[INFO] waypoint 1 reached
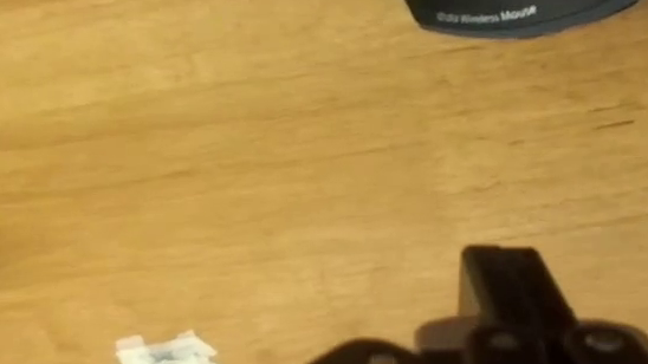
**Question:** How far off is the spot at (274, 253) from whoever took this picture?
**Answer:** 323 mm

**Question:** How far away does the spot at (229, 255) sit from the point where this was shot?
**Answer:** 327 mm

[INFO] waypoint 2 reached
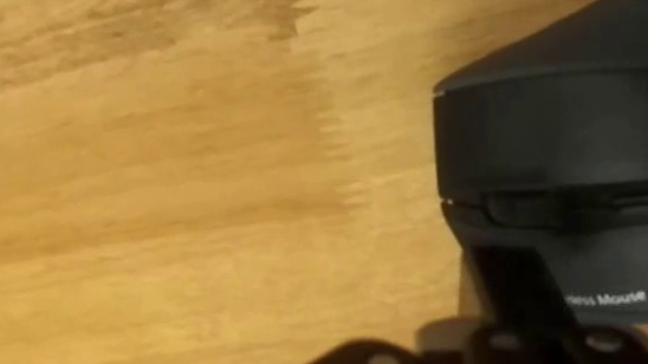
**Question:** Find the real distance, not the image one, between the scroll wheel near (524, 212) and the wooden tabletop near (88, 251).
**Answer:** 124 mm

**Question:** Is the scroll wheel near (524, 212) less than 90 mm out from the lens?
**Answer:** no

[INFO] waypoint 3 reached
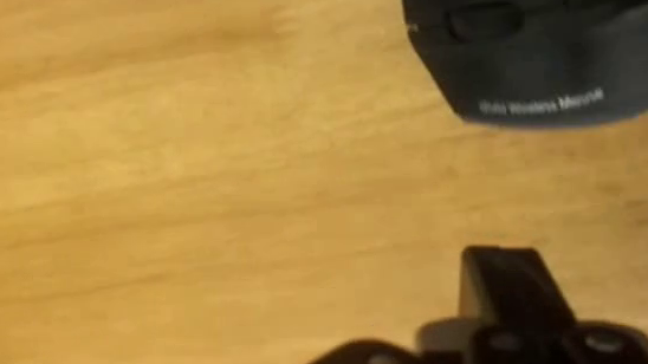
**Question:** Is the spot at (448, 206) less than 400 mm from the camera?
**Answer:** yes

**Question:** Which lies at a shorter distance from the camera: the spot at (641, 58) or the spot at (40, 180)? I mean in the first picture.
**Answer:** the spot at (641, 58)

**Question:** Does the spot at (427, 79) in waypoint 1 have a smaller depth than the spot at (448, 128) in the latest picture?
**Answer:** no

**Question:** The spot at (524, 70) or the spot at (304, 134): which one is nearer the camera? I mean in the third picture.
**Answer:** the spot at (524, 70)

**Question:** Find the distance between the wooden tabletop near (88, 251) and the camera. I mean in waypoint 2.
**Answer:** 240 mm

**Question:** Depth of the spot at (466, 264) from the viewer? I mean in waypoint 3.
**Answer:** 163 mm

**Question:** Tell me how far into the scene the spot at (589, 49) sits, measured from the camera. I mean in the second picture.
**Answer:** 167 mm

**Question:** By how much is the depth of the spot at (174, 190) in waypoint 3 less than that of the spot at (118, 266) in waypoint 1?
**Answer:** 83 mm

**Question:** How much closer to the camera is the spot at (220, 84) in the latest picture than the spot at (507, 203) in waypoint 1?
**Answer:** 62 mm

